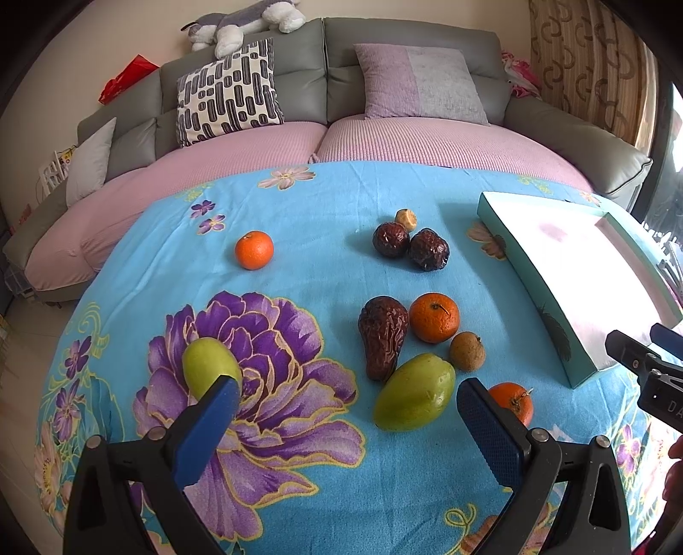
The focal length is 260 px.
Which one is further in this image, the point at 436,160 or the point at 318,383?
the point at 436,160

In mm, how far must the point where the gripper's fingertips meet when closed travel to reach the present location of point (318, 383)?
41

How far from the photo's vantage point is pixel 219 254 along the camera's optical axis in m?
0.256

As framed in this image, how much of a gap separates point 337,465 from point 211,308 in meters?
0.160

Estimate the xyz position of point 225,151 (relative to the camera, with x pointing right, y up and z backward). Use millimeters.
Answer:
(-308, 383, -539)

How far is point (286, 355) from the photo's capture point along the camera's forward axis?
17.7 cm

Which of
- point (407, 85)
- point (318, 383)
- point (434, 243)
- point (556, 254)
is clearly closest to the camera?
point (318, 383)

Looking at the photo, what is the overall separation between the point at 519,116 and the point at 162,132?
1475 mm

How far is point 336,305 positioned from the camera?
20.2 cm

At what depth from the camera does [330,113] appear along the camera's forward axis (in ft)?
2.610

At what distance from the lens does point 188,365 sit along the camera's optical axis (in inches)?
5.59

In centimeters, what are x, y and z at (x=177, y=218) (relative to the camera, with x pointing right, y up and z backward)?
(-25.0, 12.3, -31.6)

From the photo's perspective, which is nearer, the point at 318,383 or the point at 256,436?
the point at 256,436

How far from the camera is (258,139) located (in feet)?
1.868

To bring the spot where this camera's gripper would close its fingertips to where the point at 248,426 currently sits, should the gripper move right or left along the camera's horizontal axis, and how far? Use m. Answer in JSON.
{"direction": "left", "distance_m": 0.061}

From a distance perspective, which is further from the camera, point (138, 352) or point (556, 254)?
point (556, 254)

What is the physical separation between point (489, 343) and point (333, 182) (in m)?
0.288

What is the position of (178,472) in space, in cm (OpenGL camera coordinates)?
(-4.8, -4.9, -5.2)

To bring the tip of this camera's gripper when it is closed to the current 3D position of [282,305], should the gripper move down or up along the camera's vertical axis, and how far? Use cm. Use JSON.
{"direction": "up", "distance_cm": 3.1}

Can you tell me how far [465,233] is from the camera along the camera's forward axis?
0.258 metres

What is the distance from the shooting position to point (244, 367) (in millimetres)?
173

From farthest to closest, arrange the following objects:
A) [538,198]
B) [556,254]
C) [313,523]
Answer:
1. [538,198]
2. [556,254]
3. [313,523]

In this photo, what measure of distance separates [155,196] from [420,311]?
0.633 m

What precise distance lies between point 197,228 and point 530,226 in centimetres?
42.6

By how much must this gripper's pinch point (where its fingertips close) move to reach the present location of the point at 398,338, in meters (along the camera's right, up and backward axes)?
(0.032, 0.012, -0.027)

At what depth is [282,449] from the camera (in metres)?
0.133

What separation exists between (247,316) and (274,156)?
432 millimetres
